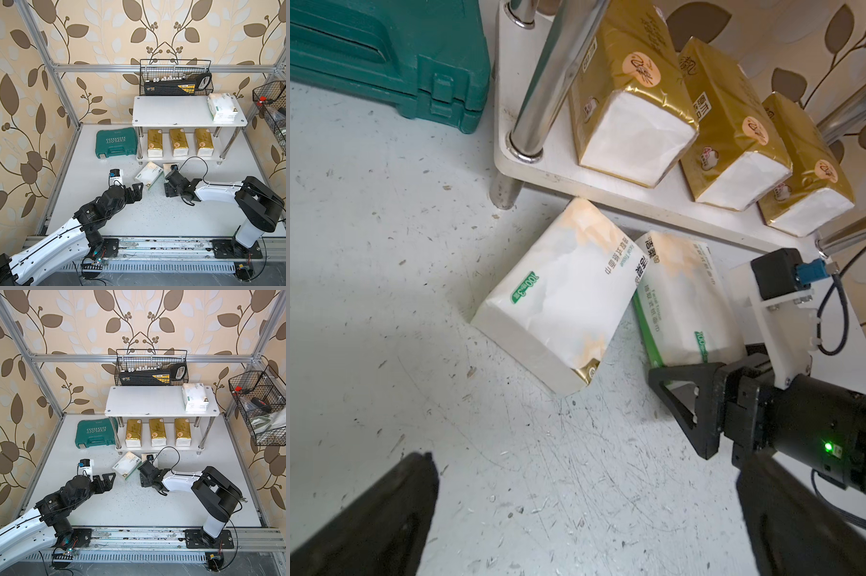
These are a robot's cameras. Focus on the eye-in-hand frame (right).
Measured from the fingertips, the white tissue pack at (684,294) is 22.2 cm away.
